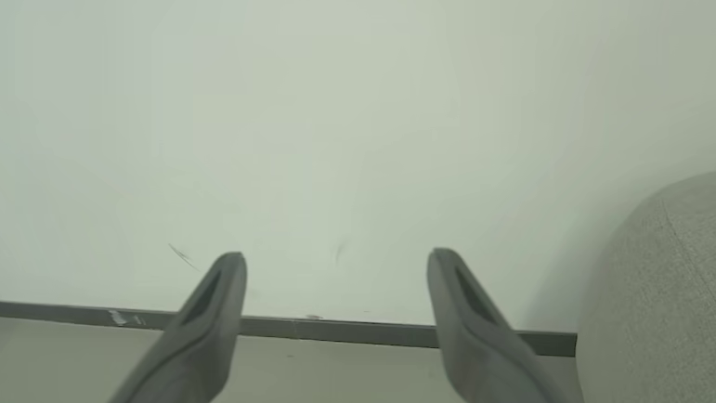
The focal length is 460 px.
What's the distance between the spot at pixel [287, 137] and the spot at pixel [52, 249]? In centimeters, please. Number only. 50.7
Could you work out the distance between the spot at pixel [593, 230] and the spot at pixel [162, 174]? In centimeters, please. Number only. 52.6
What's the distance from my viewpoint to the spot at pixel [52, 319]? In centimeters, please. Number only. 84.7
